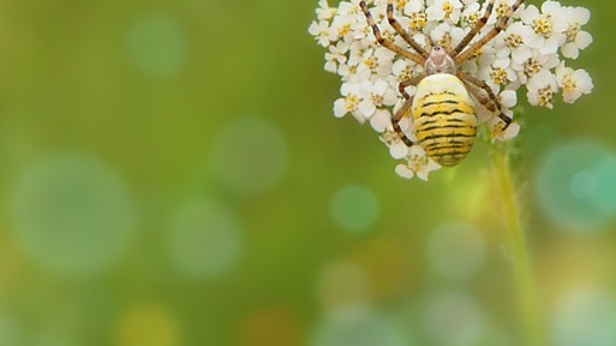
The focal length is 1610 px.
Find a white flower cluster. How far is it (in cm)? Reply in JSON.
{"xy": [447, 20], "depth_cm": 21.5}
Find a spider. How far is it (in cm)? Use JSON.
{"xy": [444, 84], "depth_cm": 21.0}
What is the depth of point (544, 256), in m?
0.317
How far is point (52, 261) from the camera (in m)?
0.319
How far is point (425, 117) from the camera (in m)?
0.210
